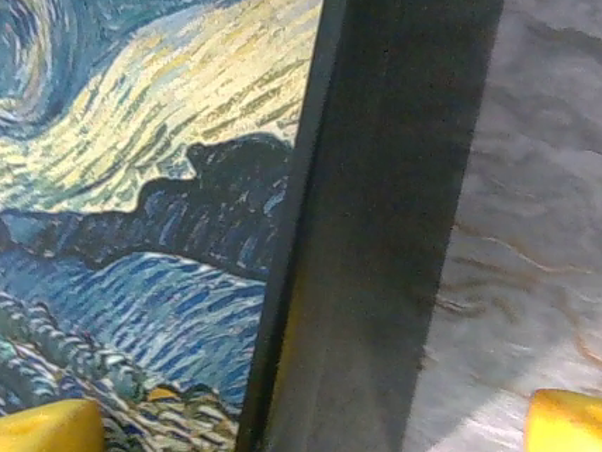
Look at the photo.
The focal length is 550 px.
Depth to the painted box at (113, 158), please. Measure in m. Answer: 0.090 m.
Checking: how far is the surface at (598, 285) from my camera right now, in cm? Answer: 13.1 cm.
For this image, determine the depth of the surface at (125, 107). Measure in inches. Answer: 3.5 in.
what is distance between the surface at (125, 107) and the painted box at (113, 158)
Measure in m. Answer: 0.008 m.
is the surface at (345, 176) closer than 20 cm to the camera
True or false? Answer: True.
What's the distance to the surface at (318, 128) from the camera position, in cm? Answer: 7.1 cm.
